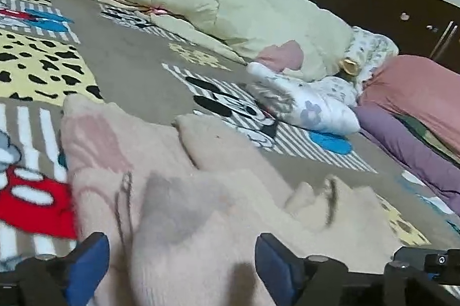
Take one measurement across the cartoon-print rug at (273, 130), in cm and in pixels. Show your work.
Physical size ≈ 34.9 cm
Edge pixels: (165, 69), (337, 166)
Size in the image = √((337 - 165)² + (166 - 69)²) = 197 px
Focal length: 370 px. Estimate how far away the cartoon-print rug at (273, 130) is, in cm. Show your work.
Depth = focal length × physical size / size in the image = 370 × 34.9 / 197 = 65.5 cm
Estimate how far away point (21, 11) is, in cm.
68.6
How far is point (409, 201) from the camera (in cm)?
58.4
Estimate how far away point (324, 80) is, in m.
1.08
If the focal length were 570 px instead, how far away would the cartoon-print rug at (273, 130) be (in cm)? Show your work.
Depth = focal length × physical size / size in the image = 570 × 34.9 / 197 = 101.0 cm
